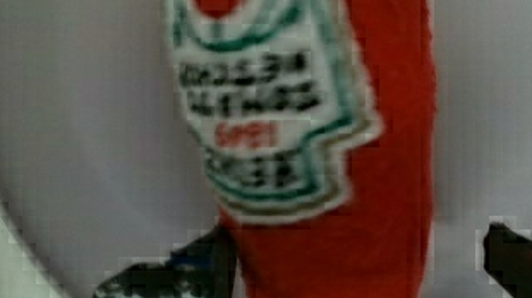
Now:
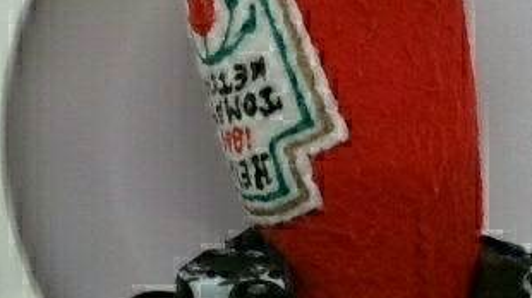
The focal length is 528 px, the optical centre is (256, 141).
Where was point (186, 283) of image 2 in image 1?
on the gripper
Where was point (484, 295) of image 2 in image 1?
on the gripper
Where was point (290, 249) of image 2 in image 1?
moved
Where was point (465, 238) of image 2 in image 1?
moved
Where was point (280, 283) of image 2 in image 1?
on the gripper
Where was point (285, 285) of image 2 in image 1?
on the gripper
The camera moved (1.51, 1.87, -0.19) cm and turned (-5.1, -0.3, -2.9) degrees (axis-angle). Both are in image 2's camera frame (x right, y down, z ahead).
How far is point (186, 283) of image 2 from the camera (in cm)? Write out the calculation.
Match in image 1: it moves with the camera, so can't triangulate
Depth ≈ 12.0 cm
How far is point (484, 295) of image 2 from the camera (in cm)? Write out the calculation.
Match in image 1: it moves with the camera, so can't triangulate
Depth ≈ 13.9 cm
